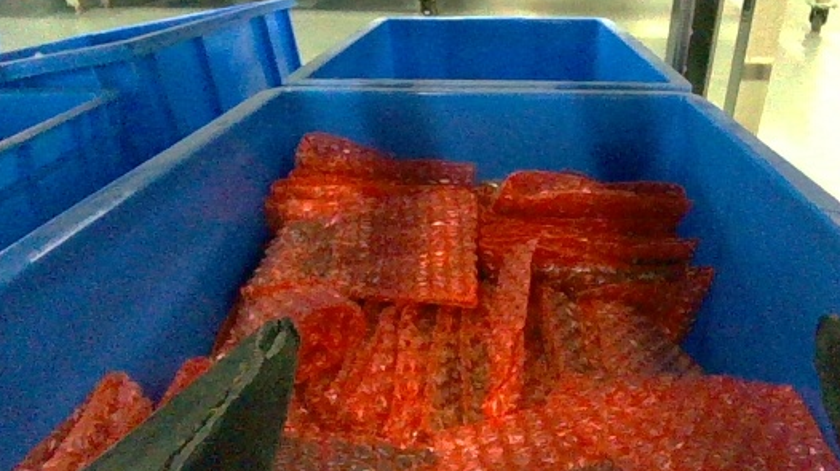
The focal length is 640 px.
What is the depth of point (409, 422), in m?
0.283
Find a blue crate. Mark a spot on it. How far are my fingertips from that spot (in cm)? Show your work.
Where the fingertips would meet: at (550, 343), depth ≈ 10.1 cm
Blue crate: at (538, 51), depth ≈ 98.8 cm
Forward = object depth − fingertip depth = 98.8 − 10.1 = 88.7 cm
Right of the fingertips ≈ 6.1 cm
Down from the fingertips ≈ -24.9 cm
Total distance = √(forward² + right² + down²) = √(88.7² + 6.1² + (-24.9)²) = 92.3 cm
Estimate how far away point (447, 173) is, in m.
0.494
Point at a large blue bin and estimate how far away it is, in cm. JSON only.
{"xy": [126, 283], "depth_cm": 29.9}
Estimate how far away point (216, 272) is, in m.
0.386
